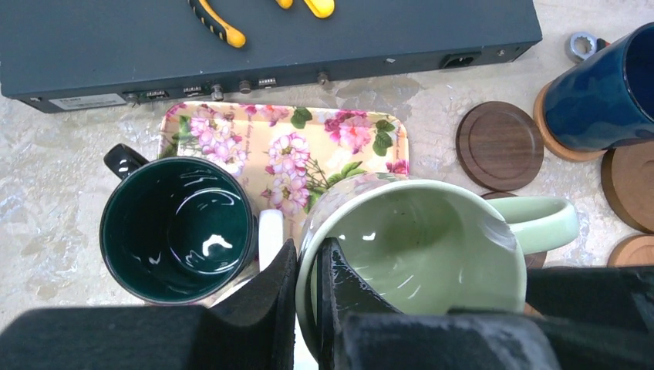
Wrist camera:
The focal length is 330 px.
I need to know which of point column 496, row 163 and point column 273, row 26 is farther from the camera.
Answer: Point column 496, row 163
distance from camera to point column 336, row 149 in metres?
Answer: 0.302 m
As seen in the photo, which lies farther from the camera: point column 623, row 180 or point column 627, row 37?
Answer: Point column 623, row 180
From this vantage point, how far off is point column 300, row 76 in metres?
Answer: 0.288 m
